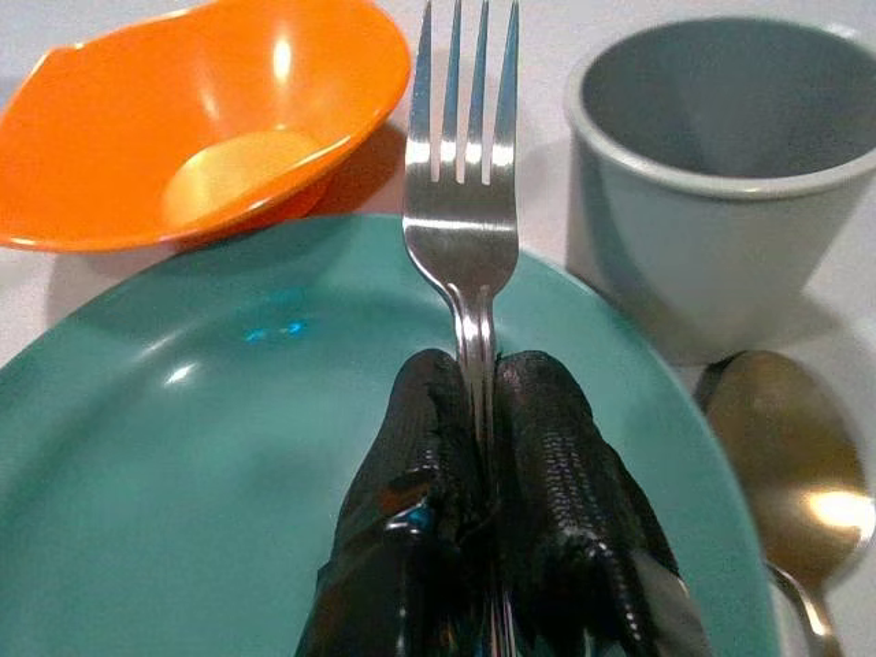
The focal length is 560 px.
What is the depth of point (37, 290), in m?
0.238
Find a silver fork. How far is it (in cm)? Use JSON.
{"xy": [460, 222], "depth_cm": 12.7}
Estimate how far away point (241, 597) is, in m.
0.145
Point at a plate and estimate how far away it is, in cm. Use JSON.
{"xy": [189, 423], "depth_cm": 17.8}
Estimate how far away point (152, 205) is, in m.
0.253
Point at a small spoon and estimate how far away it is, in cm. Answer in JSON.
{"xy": [783, 434], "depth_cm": 14.9}
